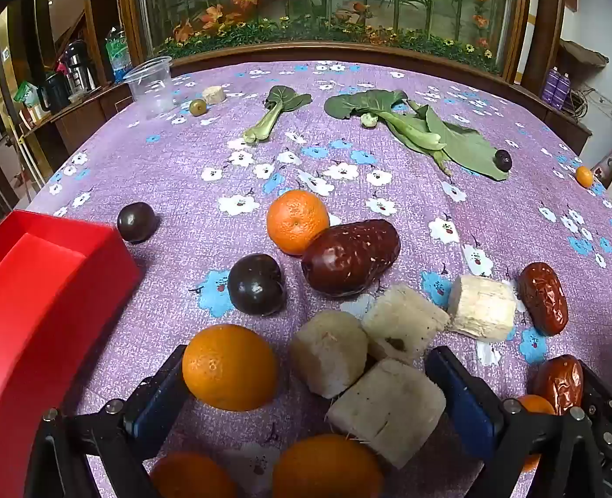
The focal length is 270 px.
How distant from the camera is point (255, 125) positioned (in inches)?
9.74

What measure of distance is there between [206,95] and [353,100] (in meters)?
0.20

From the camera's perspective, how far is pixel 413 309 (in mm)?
94

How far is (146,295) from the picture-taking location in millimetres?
132

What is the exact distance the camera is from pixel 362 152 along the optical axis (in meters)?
0.21

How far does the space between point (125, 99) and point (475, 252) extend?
152.6cm

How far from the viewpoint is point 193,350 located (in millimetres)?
81

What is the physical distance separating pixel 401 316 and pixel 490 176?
0.666ft

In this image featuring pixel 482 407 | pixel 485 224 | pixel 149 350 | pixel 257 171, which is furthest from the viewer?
pixel 257 171

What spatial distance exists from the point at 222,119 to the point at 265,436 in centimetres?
30.7

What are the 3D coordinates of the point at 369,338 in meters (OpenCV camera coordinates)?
(0.023, 0.032, 0.091)

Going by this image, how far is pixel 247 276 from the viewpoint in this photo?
0.12 meters

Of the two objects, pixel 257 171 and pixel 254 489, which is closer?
pixel 254 489

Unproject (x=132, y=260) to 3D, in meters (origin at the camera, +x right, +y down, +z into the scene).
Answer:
(-0.094, 0.005, 0.124)

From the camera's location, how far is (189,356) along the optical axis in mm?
80

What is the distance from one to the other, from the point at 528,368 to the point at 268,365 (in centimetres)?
13.3

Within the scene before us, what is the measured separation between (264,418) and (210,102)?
37.5 cm

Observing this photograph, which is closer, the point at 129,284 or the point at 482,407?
the point at 482,407

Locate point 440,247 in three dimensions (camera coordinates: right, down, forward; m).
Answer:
(0.079, -0.002, 0.145)

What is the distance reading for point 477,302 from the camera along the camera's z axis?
98mm

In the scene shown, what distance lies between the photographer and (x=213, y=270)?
0.465ft

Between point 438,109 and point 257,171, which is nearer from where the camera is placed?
point 257,171

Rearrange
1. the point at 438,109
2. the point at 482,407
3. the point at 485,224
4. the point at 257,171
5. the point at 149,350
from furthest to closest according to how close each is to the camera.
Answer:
the point at 438,109, the point at 257,171, the point at 485,224, the point at 149,350, the point at 482,407
